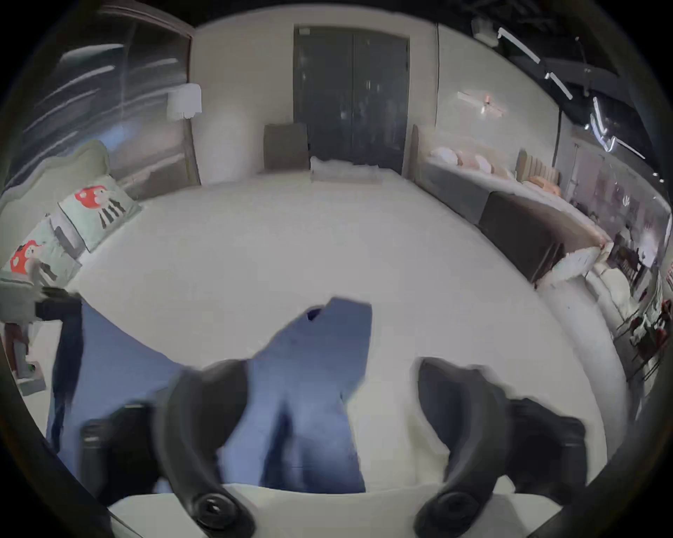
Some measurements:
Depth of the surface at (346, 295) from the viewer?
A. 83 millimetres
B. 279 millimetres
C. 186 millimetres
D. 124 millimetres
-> B.
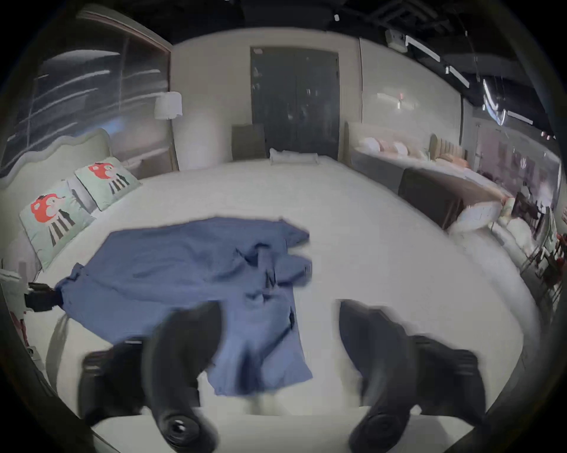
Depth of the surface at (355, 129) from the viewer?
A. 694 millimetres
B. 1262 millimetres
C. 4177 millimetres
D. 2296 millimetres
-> D.
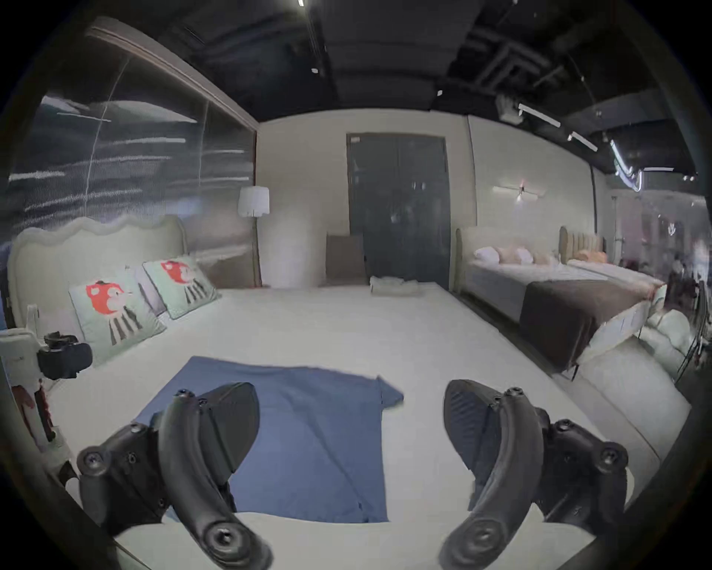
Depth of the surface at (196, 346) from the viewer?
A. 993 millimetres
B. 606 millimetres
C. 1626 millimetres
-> B.
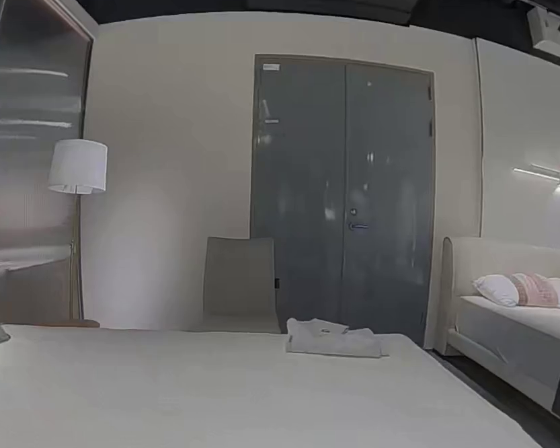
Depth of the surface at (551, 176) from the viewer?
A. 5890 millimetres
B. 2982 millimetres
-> B.
